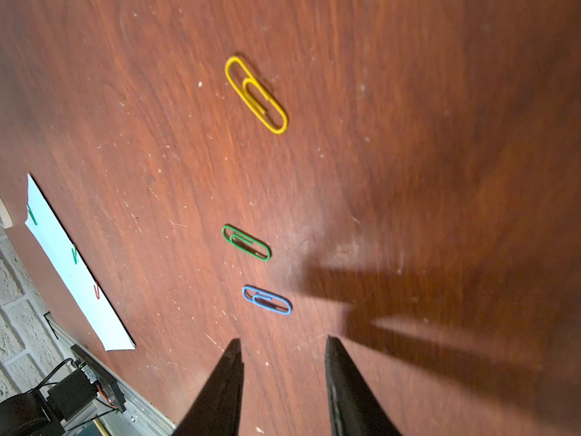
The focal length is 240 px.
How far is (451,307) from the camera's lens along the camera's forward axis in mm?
74

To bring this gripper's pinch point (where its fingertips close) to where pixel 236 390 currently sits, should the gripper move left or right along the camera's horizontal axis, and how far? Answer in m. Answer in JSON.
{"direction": "left", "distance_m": 0.018}

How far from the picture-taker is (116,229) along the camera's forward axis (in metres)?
0.18

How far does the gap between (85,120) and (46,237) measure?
0.831 feet

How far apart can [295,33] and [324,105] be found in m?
0.02

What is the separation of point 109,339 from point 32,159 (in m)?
0.22

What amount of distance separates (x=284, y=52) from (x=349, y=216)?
0.166 feet

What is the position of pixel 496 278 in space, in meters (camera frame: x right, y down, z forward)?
(0.054, 0.015, 0.065)

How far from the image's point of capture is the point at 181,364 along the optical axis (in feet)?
0.70

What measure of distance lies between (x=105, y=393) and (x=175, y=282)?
0.45 meters

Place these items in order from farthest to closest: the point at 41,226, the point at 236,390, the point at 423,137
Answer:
the point at 41,226, the point at 236,390, the point at 423,137

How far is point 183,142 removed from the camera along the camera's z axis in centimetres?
10.9

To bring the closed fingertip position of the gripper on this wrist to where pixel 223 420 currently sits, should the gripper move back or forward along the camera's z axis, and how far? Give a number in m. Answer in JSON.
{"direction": "back", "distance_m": 0.022}

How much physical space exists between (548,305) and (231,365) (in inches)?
3.54

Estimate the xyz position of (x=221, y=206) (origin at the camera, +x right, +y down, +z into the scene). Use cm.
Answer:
(-3.2, -0.5, 11.1)

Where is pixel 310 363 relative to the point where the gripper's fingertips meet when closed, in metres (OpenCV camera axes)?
(0.011, 0.016, 0.023)

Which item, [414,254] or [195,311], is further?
[195,311]

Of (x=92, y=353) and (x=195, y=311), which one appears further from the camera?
(x=92, y=353)

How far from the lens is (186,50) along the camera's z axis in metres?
0.09

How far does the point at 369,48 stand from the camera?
6.1 cm

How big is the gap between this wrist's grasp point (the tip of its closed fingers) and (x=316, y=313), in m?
0.02

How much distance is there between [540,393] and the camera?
2.76 inches

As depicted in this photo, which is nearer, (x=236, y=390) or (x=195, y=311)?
(x=236, y=390)

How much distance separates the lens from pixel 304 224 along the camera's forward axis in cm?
9.1

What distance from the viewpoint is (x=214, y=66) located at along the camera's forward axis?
86mm

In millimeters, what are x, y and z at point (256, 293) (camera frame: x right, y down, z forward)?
(-17, 34, 119)

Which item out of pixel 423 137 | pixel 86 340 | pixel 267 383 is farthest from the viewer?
pixel 86 340
